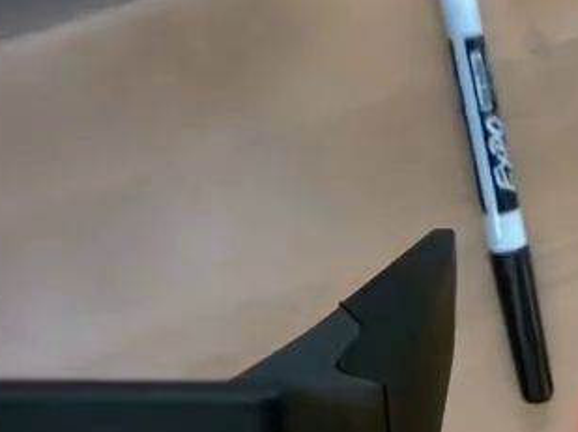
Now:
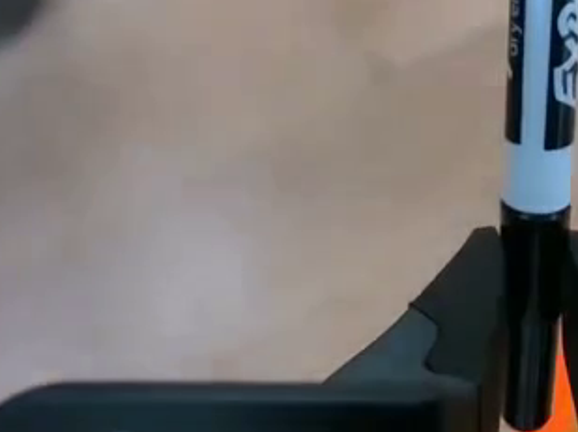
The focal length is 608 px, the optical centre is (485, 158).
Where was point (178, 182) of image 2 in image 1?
[343, 108]
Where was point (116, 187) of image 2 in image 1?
[289, 103]
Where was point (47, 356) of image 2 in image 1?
[199, 242]
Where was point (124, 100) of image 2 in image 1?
[312, 26]
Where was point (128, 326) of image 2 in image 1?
[273, 229]
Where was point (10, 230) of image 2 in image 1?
[191, 124]
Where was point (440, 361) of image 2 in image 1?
on the gripper
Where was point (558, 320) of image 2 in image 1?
on the gripper
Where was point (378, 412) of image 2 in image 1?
on the gripper
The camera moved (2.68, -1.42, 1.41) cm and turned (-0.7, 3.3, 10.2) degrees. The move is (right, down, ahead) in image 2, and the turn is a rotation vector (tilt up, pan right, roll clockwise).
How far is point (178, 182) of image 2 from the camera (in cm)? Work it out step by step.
Same point in image 1: (343, 108)
Lens distortion: small
Corrected for the turn = (343, 108) rotated by (0.7, -3.3, -10.2) degrees = (298, 129)
Parallax in x = 298 - 178 = 120 px
Pixels from centre = 298 - 485 = -187 px
Depth = (focal length × move right - pixels from centre × move ahead) / parallax = (608 × 2.68 - (-187) × 1.41) / 120 = (1629.44 - (-263.67)) / 120 = 1893.11 / 120 = 15.8 cm
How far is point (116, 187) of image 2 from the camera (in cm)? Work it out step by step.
Same point in image 1: (289, 103)
Lens distortion: small
Corrected for the turn = (289, 103) rotated by (0.7, -3.3, -10.2) degrees = (242, 134)
Parallax in x = 242 - 116 = 126 px
Pixels from centre = 242 - 485 = -243 px
Depth = (focal length × move right - pixels from centre × move ahead) / parallax = (608 × 2.68 - (-243) × 1.41) / 126 = (1629.44 - (-342.63)) / 126 = 1972.07 / 126 = 15.7 cm
